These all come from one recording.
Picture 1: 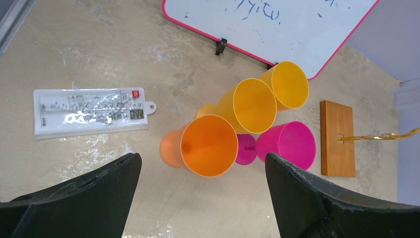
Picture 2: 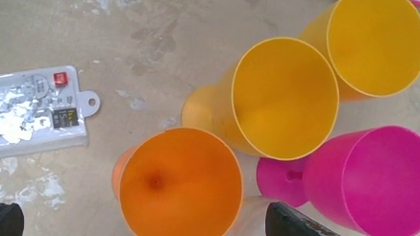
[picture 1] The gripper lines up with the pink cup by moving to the right.
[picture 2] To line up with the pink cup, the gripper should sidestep right.
